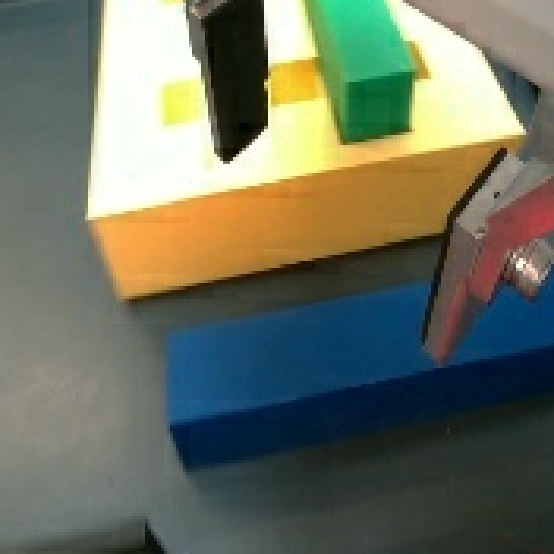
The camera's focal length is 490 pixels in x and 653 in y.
At what distance from the camera does the point at x=70, y=250 appear in cm? No need to be exact. Format: JSON
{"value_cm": 32}
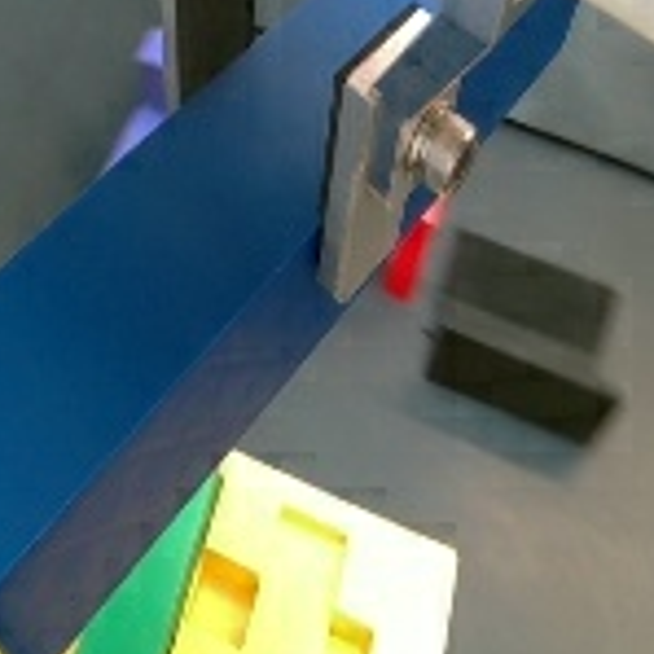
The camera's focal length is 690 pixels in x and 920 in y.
At what distance from the camera does the point at x=607, y=590 appear in cm? No need to be exact. Format: JSON
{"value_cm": 46}
